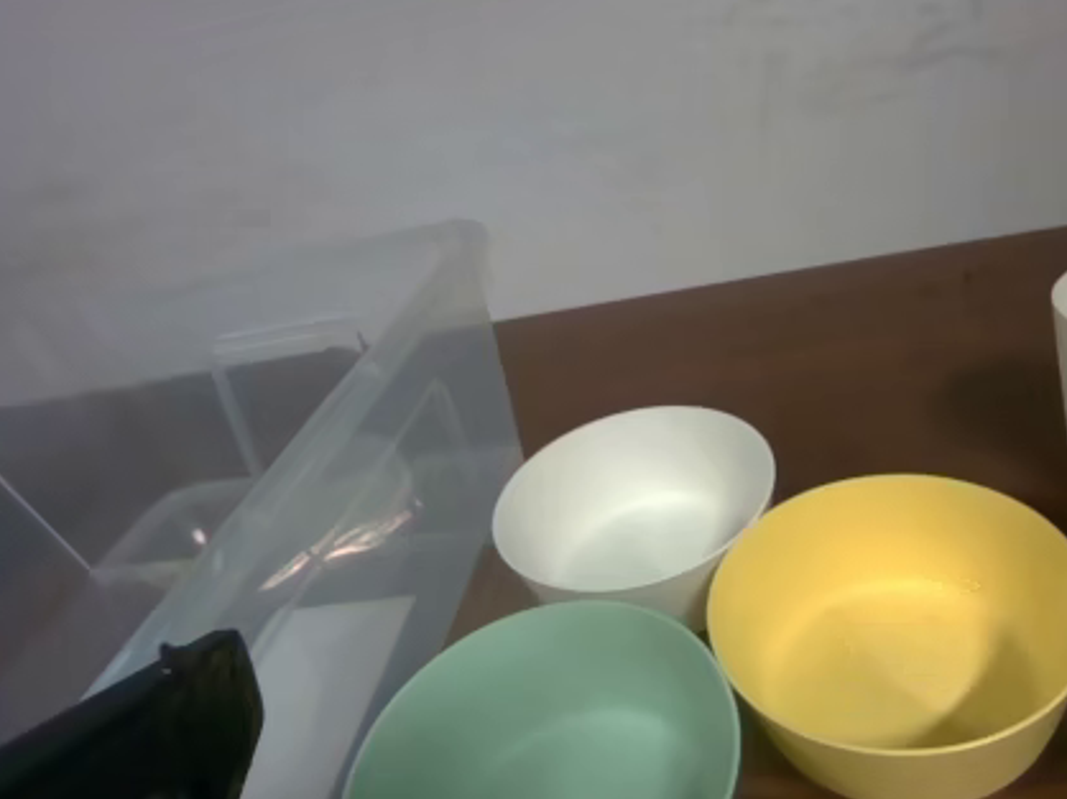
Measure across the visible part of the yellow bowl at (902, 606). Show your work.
Physical size ≈ 11.7 cm
Edges: (736, 544), (1057, 717)
Size in pixels = √((1057 - 736)² + (717 - 544)²) = 365 px
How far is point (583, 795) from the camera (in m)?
0.276
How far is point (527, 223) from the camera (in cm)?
61.7
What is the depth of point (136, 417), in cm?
49.0
